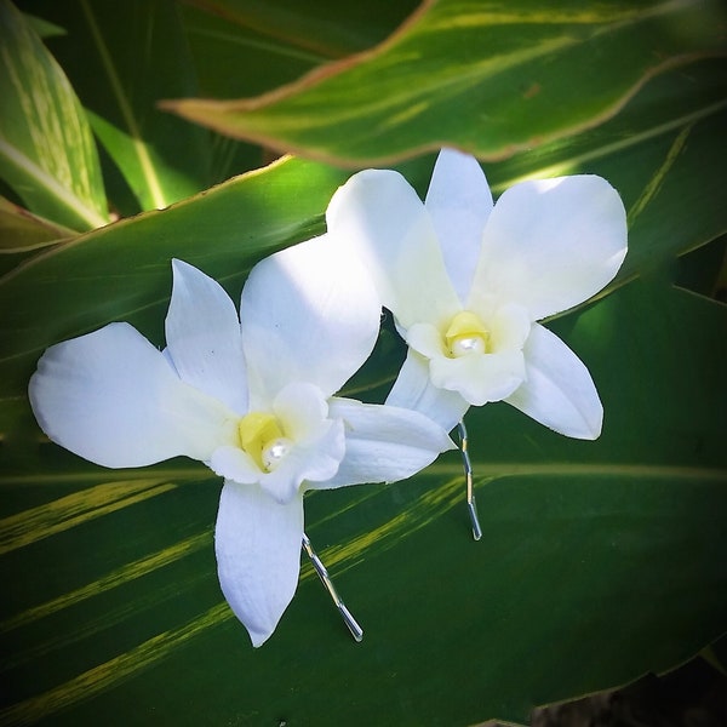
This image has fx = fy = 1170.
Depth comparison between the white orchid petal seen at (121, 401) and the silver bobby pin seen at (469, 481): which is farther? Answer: The silver bobby pin.
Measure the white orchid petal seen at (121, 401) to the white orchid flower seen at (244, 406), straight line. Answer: ~21 millimetres.
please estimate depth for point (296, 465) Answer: ~193 millimetres.
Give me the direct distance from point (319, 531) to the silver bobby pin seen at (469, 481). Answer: ~32 millimetres.
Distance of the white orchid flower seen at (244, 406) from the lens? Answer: ~200 millimetres.
